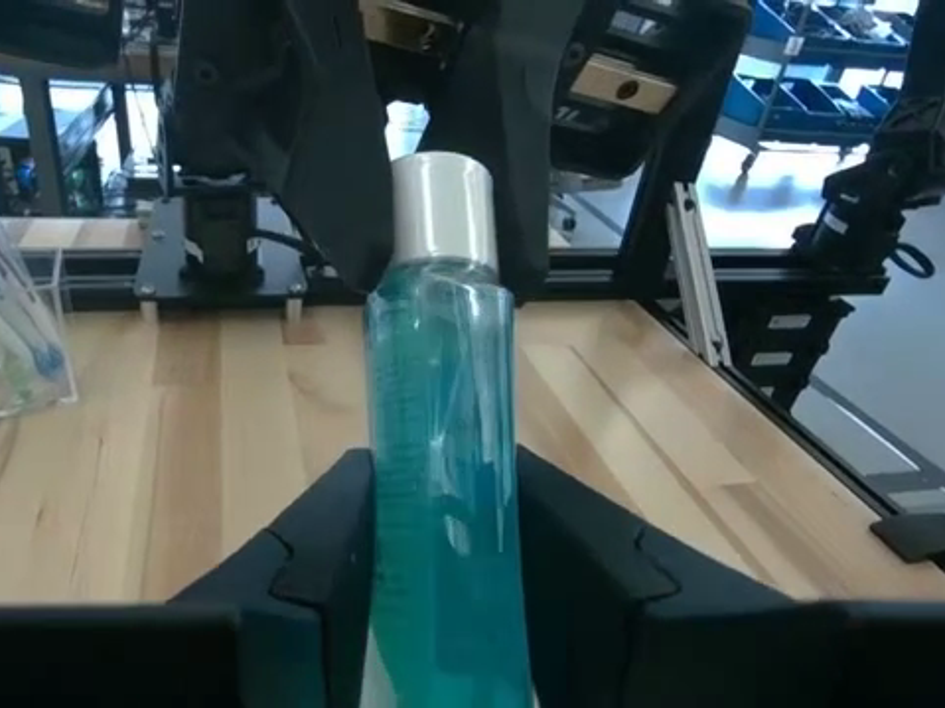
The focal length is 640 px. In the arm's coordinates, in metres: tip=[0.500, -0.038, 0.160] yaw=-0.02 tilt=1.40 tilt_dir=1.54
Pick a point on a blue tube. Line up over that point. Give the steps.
Blue tube: at (440, 454)
Spot straight below the gripper: (440, 472)
Gap right in the image ≈ -0.003 m
Gap up in the image ≈ -0.013 m (as if seen from straight overhead; perspective puts the point's pixel above the landing spot)
Image right, in the arm's axes = (cos(yaw), sin(yaw)) = (cos(-0.02), sin(-0.02)) = (1.000, -0.020)
Image up, in the arm's axes = (-sin(yaw), cos(yaw)) = (0.020, 1.000)
Move = gap right × image right + gap up × image up = -0.003 × (1.000, -0.020) + (-0.013) × (0.020, 1.000) = (-0.003, -0.013) m
Target = tip + move = (0.500, -0.038) + (-0.003, -0.013) = (0.497, -0.051) m
Length of the move = √((-0.003)² + (-0.013)²) = 0.013 m
Lined up to begin with (within 0.02 m)? 0.013 < 0.02, so yes
